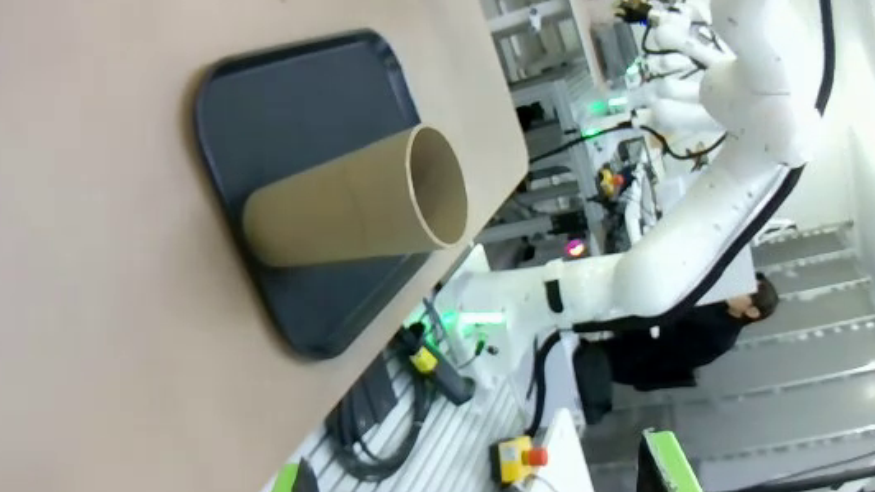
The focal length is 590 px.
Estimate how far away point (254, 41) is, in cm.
45.5
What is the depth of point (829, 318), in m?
3.777
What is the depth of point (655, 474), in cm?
11.3
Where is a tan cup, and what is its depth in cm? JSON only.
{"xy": [388, 198], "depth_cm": 35.8}
